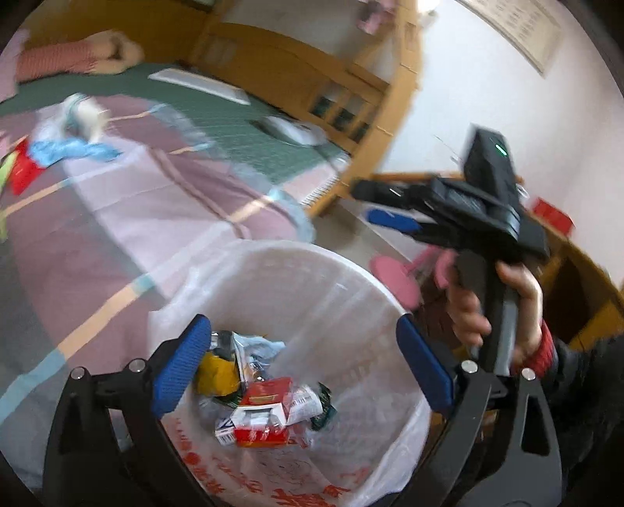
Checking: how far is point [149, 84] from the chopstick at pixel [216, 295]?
This image doesn't seem to have a chopstick in it.
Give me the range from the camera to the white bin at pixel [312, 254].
27.9 cm
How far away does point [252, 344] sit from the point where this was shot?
28.5 cm
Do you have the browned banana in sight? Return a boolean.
False
